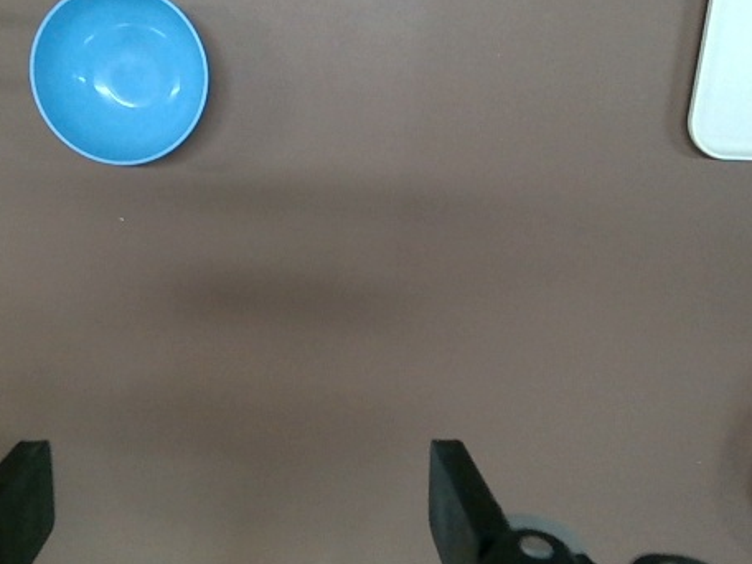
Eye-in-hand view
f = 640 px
(1) How far must I push the gripper forward so the fingertips line up with the blue bowl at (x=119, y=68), in millimetres?
Solution: around 370 millimetres
(2) Gripper-to-blue bowl alignment offset, please. In millimetres, please.
Solution: left by 125 millimetres, then up by 147 millimetres
